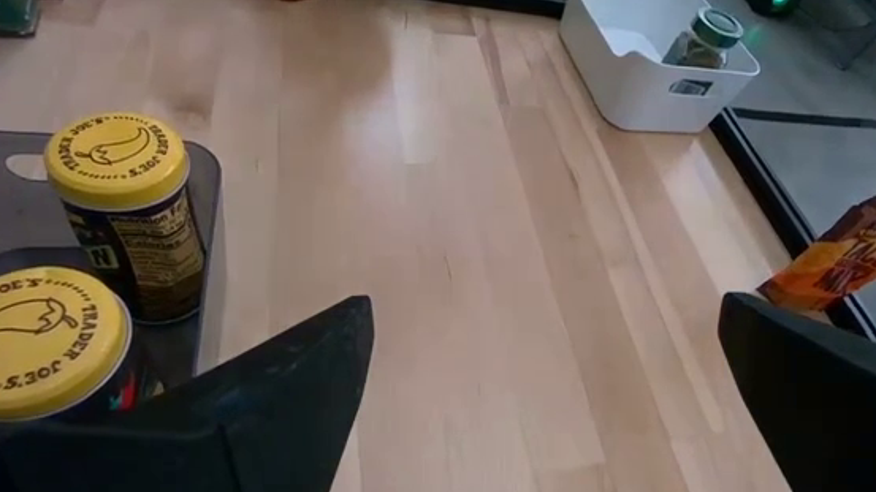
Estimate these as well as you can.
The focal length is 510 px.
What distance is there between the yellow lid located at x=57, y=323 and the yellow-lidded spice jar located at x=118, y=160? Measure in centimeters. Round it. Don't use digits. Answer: Seven centimetres
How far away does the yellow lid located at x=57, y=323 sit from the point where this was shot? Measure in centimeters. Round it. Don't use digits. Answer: Sixteen centimetres
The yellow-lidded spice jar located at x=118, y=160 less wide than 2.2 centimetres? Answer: No
